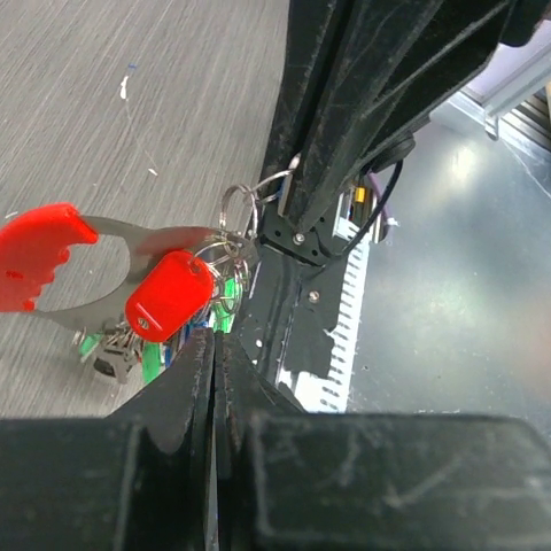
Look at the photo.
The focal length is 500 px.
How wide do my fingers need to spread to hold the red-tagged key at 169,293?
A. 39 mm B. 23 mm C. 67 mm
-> B. 23 mm
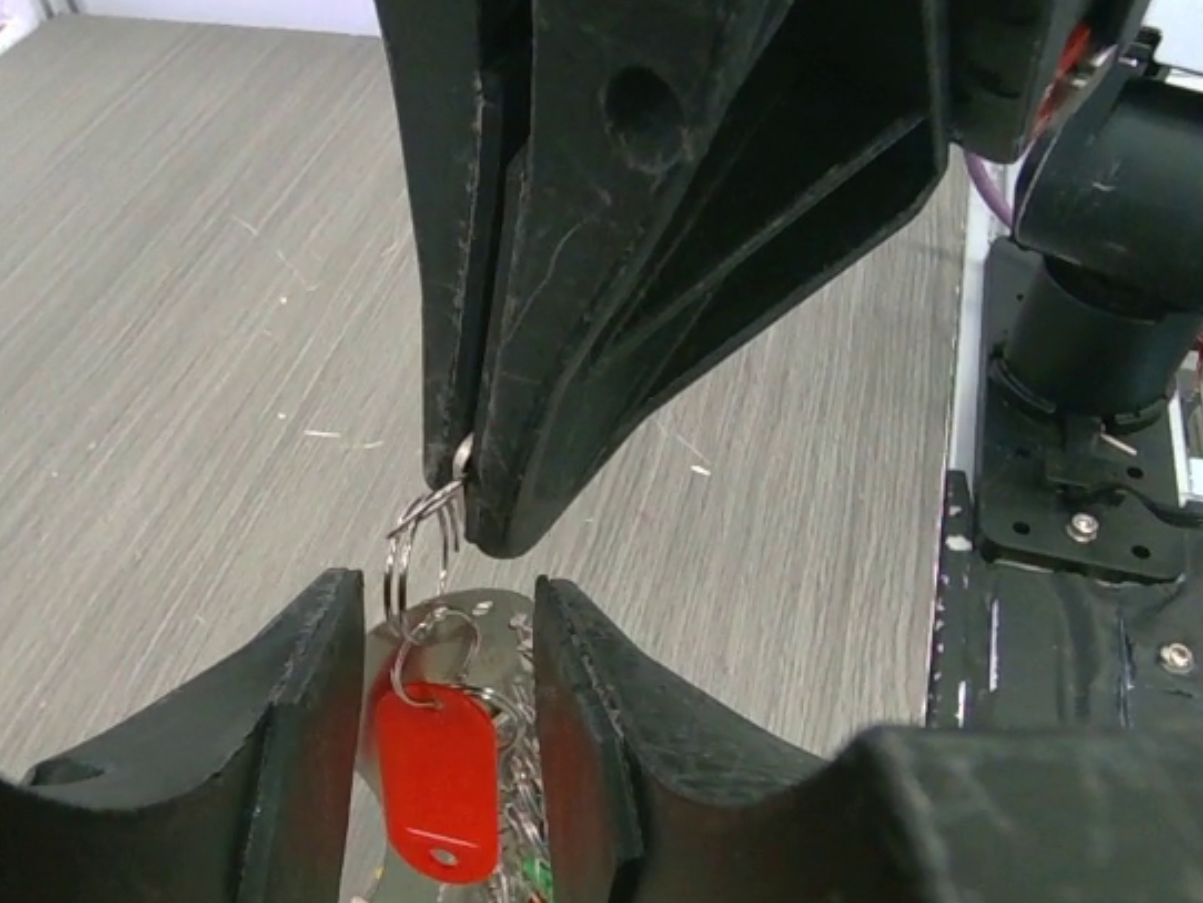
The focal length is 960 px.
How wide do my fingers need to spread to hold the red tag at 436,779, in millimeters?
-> 20 mm
